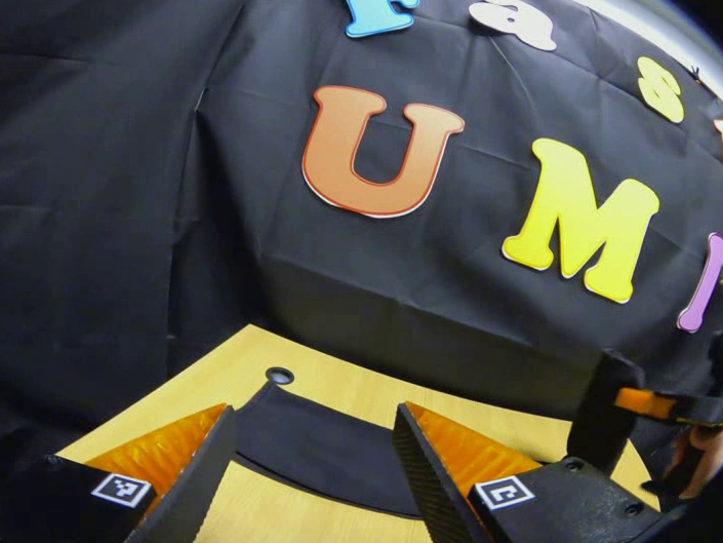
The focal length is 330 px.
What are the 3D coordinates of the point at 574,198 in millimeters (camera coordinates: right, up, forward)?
(437, 168, 549)

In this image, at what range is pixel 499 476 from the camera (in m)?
0.078

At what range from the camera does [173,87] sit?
1.793 feet

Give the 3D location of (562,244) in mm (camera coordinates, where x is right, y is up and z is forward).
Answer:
(406, 63, 570)

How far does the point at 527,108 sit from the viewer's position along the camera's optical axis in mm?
537

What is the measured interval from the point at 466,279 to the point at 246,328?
18.98 inches

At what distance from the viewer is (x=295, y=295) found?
69.1 centimetres

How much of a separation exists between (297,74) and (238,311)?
0.653 m

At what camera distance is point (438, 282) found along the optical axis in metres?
0.628

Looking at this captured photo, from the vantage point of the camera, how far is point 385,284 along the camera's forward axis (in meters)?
0.646

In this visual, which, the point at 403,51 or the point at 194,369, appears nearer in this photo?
the point at 194,369

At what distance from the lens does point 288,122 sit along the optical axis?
2.074 ft

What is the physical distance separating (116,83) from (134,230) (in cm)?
39.1

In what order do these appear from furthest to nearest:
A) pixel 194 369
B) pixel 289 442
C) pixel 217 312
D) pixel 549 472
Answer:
pixel 217 312 → pixel 194 369 → pixel 289 442 → pixel 549 472

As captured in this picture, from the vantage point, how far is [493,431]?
54.8cm

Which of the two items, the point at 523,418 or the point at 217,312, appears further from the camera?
the point at 217,312

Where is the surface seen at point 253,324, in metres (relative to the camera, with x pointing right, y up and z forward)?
(-0.258, -0.146, 0.750)

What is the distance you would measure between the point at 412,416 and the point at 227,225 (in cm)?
68.1

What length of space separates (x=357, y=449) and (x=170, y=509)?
41.9cm

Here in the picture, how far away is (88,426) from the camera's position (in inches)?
22.28

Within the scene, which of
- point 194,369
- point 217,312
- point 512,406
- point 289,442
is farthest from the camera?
point 217,312

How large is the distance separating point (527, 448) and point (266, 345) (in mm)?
601

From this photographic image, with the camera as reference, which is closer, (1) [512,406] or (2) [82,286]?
(2) [82,286]
